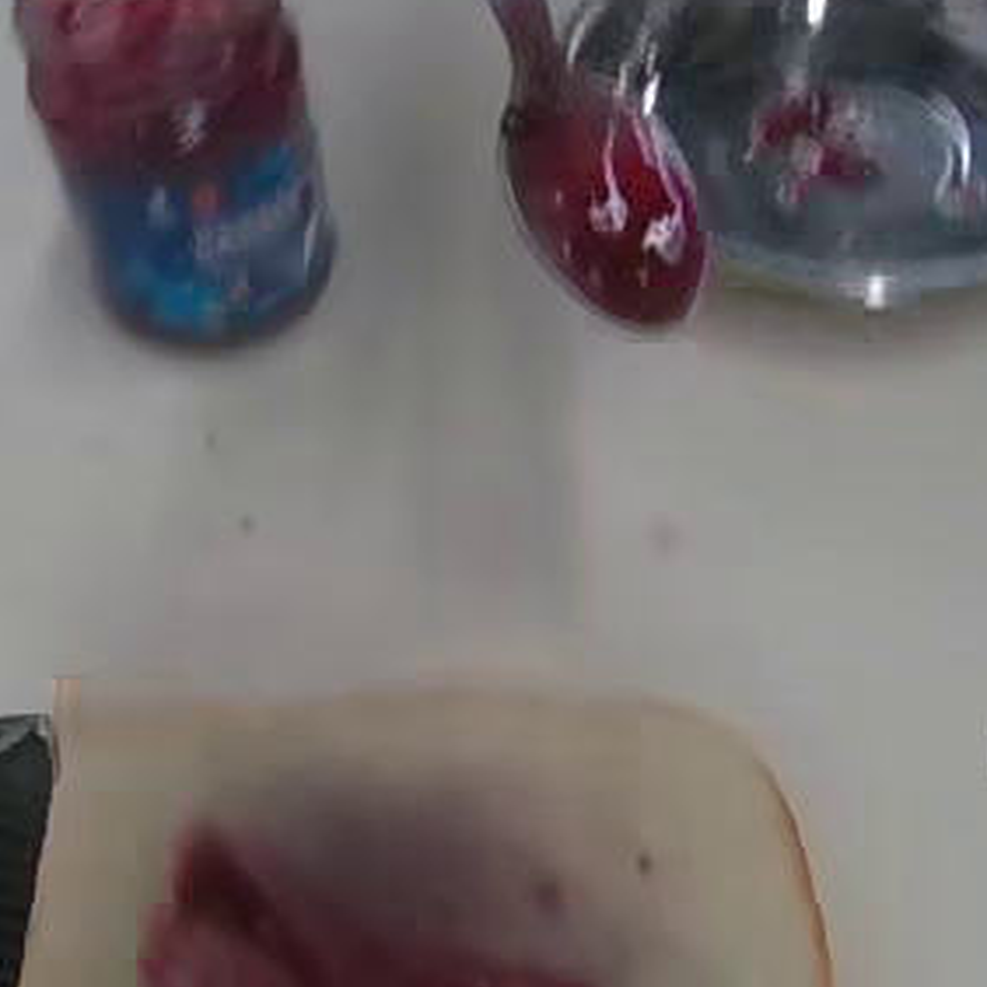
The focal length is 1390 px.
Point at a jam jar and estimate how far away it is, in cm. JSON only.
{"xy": [173, 124], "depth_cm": 27.1}
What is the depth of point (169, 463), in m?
0.305
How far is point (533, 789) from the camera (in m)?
0.244
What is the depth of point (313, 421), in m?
0.308
